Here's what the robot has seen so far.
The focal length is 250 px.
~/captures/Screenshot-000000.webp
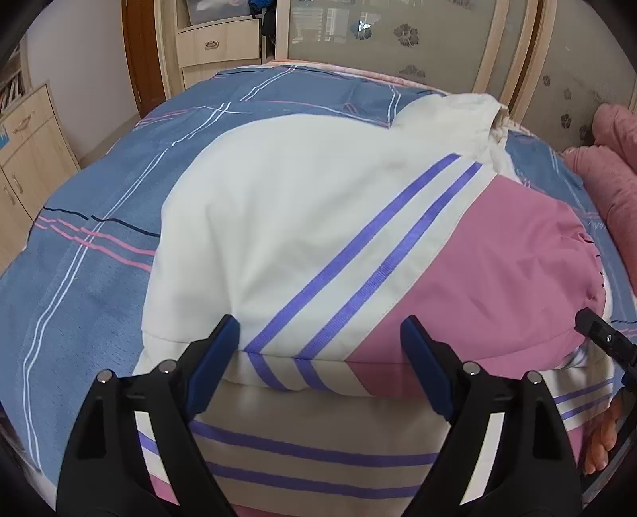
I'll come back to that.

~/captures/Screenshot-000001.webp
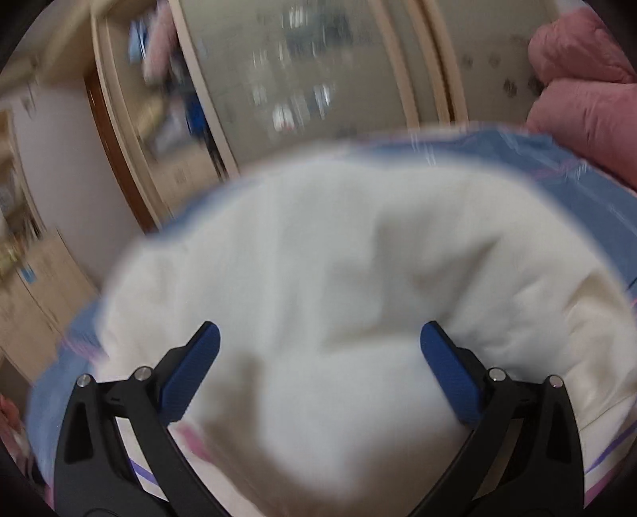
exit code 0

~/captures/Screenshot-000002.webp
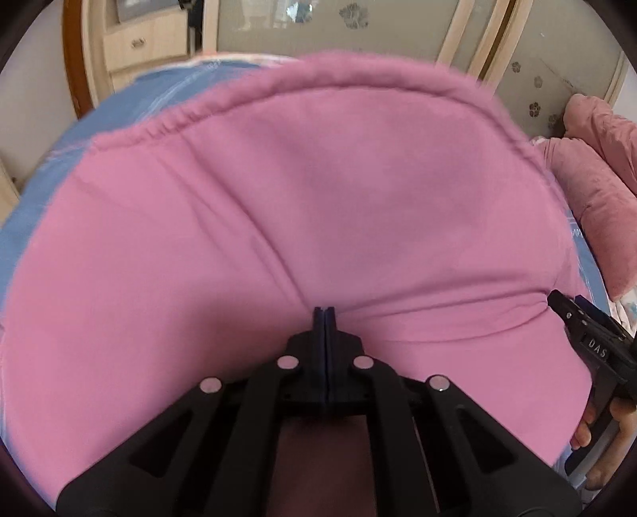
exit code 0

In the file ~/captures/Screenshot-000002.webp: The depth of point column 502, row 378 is 8 cm.
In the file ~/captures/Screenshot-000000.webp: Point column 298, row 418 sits 12 cm from the camera.
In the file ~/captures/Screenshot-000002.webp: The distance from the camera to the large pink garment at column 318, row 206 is 12 cm.
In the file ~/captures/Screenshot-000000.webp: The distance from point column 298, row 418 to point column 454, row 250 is 14 cm.
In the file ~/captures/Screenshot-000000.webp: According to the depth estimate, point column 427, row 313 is 12 cm from the camera.
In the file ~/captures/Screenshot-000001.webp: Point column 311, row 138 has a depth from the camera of 92 cm.
